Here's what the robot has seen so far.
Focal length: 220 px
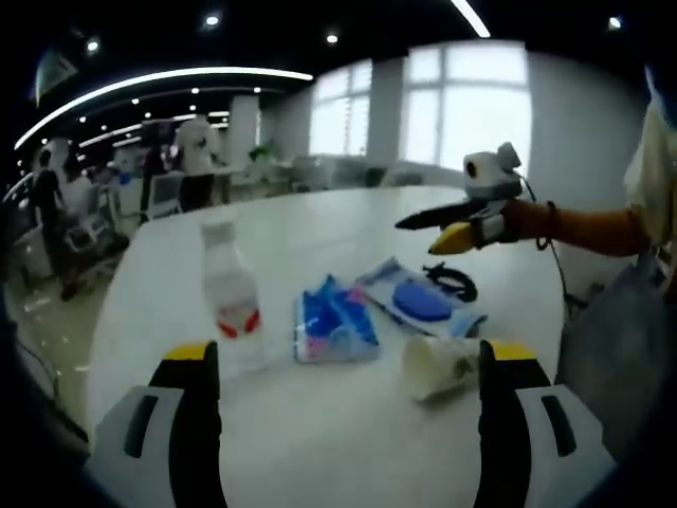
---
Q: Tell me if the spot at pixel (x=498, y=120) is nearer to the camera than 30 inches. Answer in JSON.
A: {"estimate": false}
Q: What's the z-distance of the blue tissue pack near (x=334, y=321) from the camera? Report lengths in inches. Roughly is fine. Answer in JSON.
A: {"estimate_in": 11}
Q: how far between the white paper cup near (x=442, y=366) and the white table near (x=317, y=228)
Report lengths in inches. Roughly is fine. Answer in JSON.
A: {"estimate_in": 22}
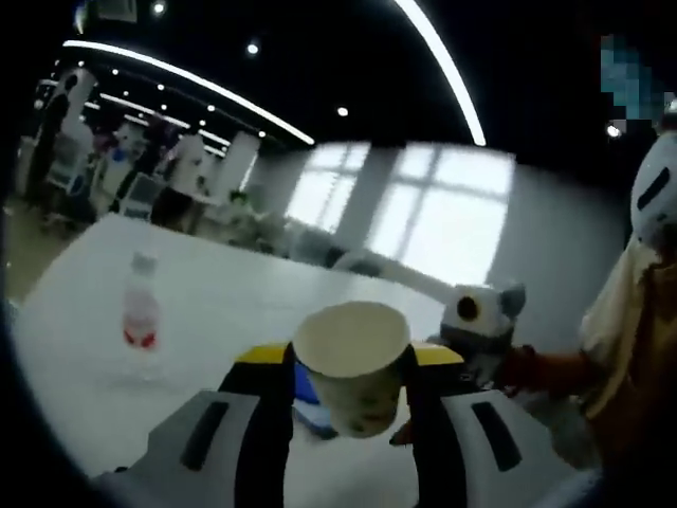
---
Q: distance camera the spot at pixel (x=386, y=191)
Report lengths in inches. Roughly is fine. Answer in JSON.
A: {"estimate_in": 124}
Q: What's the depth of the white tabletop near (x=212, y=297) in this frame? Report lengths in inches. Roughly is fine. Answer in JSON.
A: {"estimate_in": 19}
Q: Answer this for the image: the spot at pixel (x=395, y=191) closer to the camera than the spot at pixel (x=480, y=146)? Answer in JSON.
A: {"estimate": false}
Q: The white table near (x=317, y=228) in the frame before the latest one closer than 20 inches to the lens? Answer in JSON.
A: {"estimate": false}
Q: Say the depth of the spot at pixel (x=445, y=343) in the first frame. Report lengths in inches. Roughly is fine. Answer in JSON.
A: {"estimate_in": 8}
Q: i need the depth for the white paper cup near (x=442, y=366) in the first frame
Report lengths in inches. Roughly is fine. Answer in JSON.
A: {"estimate_in": 7}
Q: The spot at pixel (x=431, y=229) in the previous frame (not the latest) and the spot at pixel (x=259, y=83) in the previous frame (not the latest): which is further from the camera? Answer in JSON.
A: {"estimate": "spot at pixel (x=259, y=83) in the previous frame (not the latest)"}
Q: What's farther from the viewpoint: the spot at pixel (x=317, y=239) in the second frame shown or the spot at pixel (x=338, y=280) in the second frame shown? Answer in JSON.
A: {"estimate": "spot at pixel (x=317, y=239) in the second frame shown"}
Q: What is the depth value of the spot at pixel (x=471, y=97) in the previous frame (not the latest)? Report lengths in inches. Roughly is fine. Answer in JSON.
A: {"estimate_in": 71}
